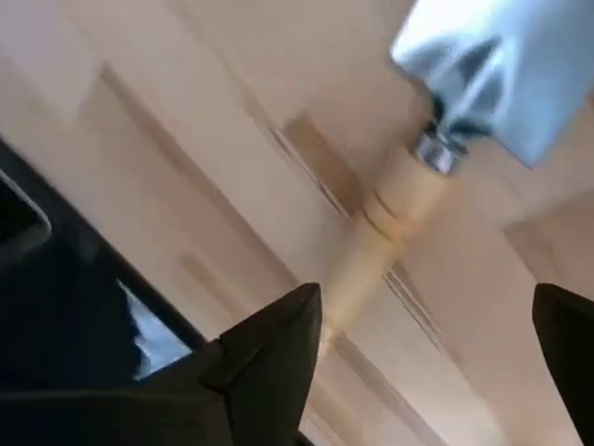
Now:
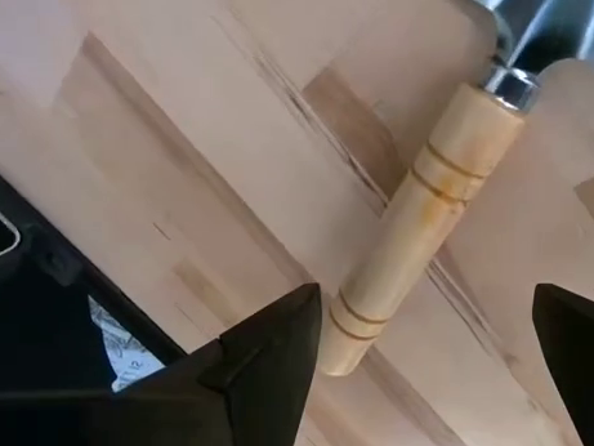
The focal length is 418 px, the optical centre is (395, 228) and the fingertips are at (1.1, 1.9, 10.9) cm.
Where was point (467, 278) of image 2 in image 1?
[418, 289]
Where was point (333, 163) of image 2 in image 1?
[308, 187]
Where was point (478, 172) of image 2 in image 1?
[412, 221]
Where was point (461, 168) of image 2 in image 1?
[399, 217]
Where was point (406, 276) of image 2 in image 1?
[361, 292]
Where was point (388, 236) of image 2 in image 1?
[346, 259]
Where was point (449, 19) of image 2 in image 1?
[395, 89]
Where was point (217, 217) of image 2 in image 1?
[215, 221]
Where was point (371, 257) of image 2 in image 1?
[333, 275]
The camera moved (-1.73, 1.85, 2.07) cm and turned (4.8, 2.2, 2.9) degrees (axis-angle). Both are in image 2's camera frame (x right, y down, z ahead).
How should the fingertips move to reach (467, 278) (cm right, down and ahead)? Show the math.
In image 1: (418, 289)
Lens distortion: small
Corrected for the turn = (418, 289) rotated by (-4.8, -2.2, -2.9) degrees = (406, 324)
Parallax in x = 406 - 467 = -61 px
Pixels from centre = 406 - 395 = 11 px
Depth = (focal length · move right - pixels from centre · move ahead) / parallax = (418 · (-1.73) - 11 · 2.07) / (-61) = (-723.14 - 22.77) / (-61) = -745.91 / (-61) = 12.2 cm
Right of the camera = (x - centre x) · depth / focal length = (467 - 395) · 12.2 / 418 = 2.1 cm
Down from the camera = (y - centre y) · depth / focal length = (278 - 228) · 12.2 / 418 = 1.5 cm
From the fingertips = (right, down, depth) - fingertips = (2.1, 1.5, 12.2) - (1.1, 1.9, 10.9) = (1.0, -0.4, 1.3) cm
Would closing now pinch that exact spot? maybe
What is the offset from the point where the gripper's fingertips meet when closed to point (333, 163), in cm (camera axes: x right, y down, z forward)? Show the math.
In image 1: (308, 187)
Lens distortion: small
Corrected for the turn = (308, 187) rotated by (-4.8, -2.2, -2.9) degrees = (290, 227)
Parallax in y = 227 - 163 = 64 px
Pixels from centre = 227 - 228 = -1 px
Depth = (focal length · move down - pixels from centre · move ahead) / parallax = (418 · 1.85 - (-1) · 2.07) / 64 = (773.3 - (-2.07)) / 64 = 775.37 / 64 = 12.1 cm
Right of the camera = (x - centre x) · depth / focal length = (333 - 395) · 12.1 / 418 = -1.8 cm
Down from the camera = (y - centre y) · depth / focal length = (163 - 228) · 12.1 / 418 = -1.9 cm
From the fingertips = (right, down, depth) - fingertips = (-1.8, -1.9, 12.1) - (1.1, 1.9, 10.9) = (-2.9, -3.8, 1.2) cm
Would closing now pinch that exact spot? no
